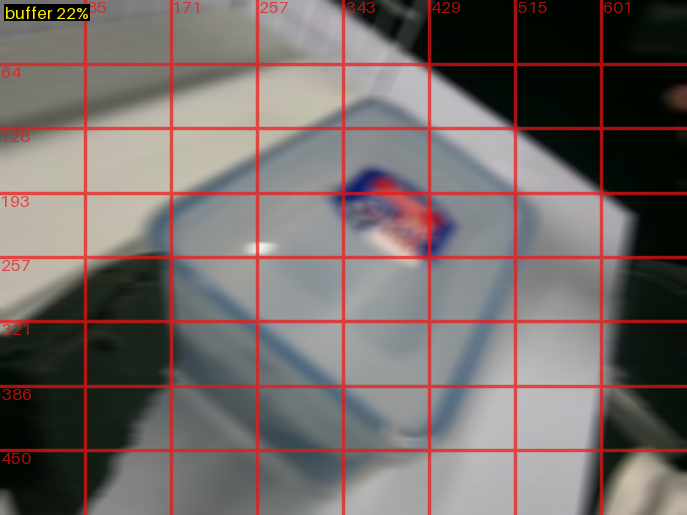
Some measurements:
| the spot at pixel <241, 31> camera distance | 389 millimetres |
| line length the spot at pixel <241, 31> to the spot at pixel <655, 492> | 455 millimetres |
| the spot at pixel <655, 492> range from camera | 294 millimetres |
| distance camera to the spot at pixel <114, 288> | 75 millimetres |
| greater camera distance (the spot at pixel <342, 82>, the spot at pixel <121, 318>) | the spot at pixel <342, 82> |
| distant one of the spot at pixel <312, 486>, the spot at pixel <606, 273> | the spot at pixel <606, 273> |
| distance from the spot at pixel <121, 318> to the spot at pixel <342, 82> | 366 millimetres |
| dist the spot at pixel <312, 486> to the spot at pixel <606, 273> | 322 millimetres |
